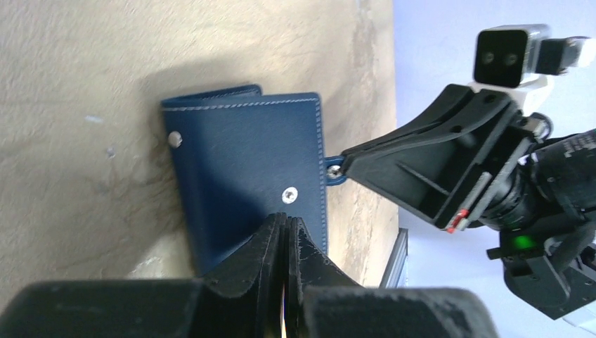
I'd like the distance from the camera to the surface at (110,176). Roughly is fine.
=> Approximately 12 centimeters.
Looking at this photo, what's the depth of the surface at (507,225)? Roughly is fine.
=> Estimated at 27 centimeters.
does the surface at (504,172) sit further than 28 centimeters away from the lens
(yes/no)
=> No
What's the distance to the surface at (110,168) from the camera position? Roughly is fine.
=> 12 centimeters from the camera.
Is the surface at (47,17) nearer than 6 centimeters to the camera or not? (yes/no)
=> No
